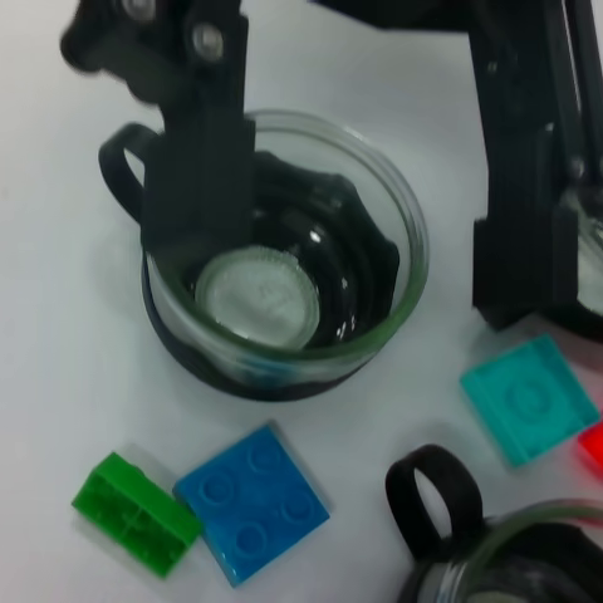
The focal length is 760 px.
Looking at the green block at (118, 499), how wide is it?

1.7 centimetres.

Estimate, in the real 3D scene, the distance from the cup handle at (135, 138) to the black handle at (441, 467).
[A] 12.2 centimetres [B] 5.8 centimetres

A

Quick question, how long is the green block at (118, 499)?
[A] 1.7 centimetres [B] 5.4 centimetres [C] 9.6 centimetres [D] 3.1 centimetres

D

